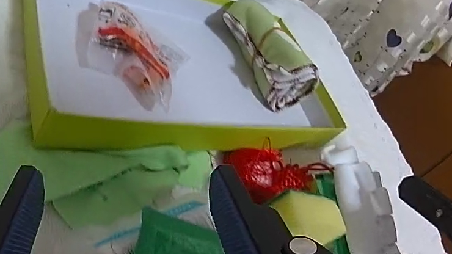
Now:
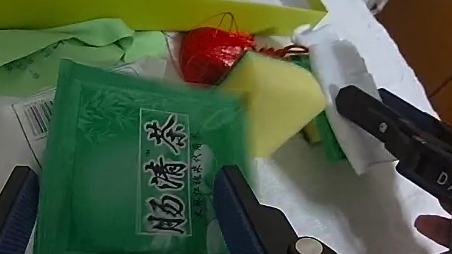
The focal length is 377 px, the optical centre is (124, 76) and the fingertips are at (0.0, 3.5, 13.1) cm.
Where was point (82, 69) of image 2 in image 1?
[158, 216]
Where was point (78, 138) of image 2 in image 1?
out of view
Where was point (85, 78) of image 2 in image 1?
[160, 224]
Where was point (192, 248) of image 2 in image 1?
out of view
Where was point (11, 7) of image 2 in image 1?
[89, 135]
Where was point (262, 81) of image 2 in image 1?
[301, 220]
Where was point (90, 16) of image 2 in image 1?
[153, 142]
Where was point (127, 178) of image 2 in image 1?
out of view
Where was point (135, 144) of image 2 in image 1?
out of view
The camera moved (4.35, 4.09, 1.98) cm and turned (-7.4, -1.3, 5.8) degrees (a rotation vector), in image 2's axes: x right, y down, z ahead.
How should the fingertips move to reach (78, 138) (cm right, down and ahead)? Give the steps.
Match in image 1: out of view, so can't triangulate
Estimated depth ≈ 12.0 cm
Right of the camera = (x − centre x) × depth ÷ focal length = (78 − 124) × 12.0 ÷ 377 = -1.5 cm
Down from the camera = (y − centre y) × depth ÷ focal length = (138 − 76) × 12.0 ÷ 377 = 2.0 cm
From the fingertips = (right, down, depth) − fingertips = (-1.5, 2.0, 12.0) − (0.0, 3.5, 13.1) = (-1.5, -1.5, -1.1) cm
Between the fingers? maybe
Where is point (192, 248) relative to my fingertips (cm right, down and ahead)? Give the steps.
Match in image 1: out of view, so can't triangulate
Estimated depth ≈ 11.2 cm
Right of the camera ≈ 2.2 cm
Down from the camera ≈ 5.6 cm
From the fingertips = (right, down, depth) − fingertips = (2.2, 5.6, 11.2) − (0.0, 3.5, 13.1) = (2.2, 2.1, -1.9) cm
Between the fingers? maybe
